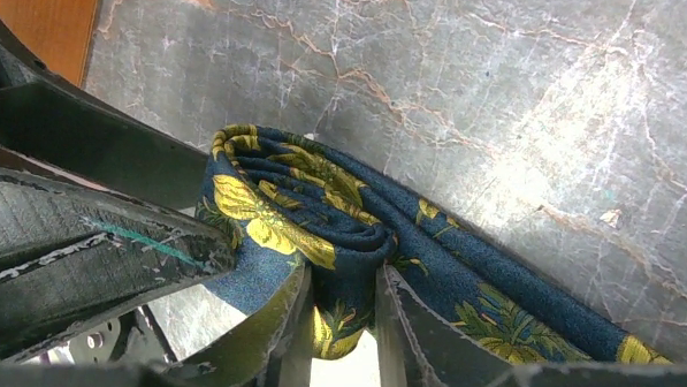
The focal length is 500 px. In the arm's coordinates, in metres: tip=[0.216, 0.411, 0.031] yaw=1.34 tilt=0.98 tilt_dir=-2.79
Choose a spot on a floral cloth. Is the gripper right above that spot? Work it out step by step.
Floral cloth: pixel (304, 206)
Where the gripper would land: (345, 275)
Error right in the image ≈ -0.012 m
Error up in the image ≈ 0.020 m
Image right, in the arm's axes = (cos(yaw), sin(yaw)) = (cos(1.34), sin(1.34)) = (0.229, 0.973)
Image up, in the arm's axes = (-sin(yaw), cos(yaw)) = (-0.973, 0.229)
Move = error right × image right + error up × image up = -0.012 × (0.229, 0.973) + 0.020 × (-0.973, 0.229) = (-0.022, -0.007) m
New position = tip + move = (0.216, 0.411) + (-0.022, -0.007) = (0.194, 0.404) m
Length of the move = √((-0.022)² + (-0.007)²) = 0.023 m
Lined up (within 0.02 m)? 0.023 ≥ 0.02, so no
